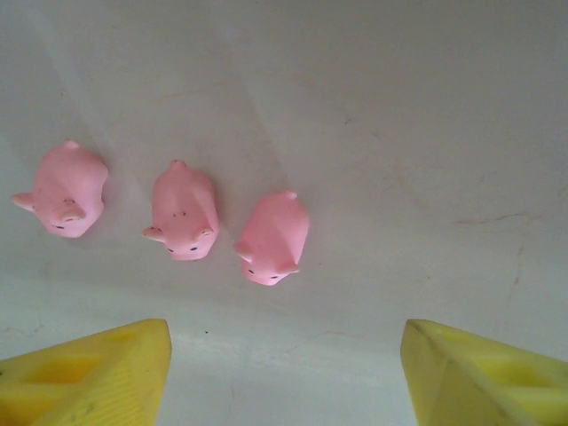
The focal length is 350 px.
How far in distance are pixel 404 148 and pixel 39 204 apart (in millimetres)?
182

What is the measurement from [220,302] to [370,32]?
163 mm

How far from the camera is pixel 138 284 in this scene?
192 millimetres

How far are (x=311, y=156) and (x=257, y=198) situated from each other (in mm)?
36

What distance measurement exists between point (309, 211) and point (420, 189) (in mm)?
59

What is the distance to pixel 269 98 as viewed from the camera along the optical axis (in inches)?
7.20

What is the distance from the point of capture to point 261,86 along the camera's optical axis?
0.600 feet

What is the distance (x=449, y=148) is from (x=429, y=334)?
12.9 centimetres

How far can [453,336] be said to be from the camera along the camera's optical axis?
0.263 feet

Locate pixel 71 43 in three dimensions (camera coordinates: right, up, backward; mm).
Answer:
(-114, 92, -186)

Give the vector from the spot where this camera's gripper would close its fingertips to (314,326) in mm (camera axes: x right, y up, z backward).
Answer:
(16, -28, -95)

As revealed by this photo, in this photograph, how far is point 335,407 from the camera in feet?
0.626

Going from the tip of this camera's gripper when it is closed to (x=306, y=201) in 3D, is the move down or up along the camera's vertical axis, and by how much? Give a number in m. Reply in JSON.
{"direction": "up", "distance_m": 0.040}

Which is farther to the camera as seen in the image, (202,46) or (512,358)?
(202,46)

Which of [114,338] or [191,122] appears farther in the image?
[191,122]

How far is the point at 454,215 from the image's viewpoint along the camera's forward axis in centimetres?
18.2

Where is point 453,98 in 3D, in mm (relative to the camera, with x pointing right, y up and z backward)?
(88, 59, -179)

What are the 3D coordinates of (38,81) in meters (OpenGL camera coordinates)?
(-0.133, 0.072, -0.188)

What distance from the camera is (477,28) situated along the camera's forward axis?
0.579ft

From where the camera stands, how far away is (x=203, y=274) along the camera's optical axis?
19.0 centimetres

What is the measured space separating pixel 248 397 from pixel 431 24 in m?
0.221

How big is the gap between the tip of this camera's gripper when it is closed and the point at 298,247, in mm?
75

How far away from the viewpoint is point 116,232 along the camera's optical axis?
0.190 metres

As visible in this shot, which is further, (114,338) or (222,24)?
(222,24)

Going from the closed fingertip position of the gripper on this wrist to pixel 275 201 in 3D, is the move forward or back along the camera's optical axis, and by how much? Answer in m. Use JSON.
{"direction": "forward", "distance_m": 0.070}
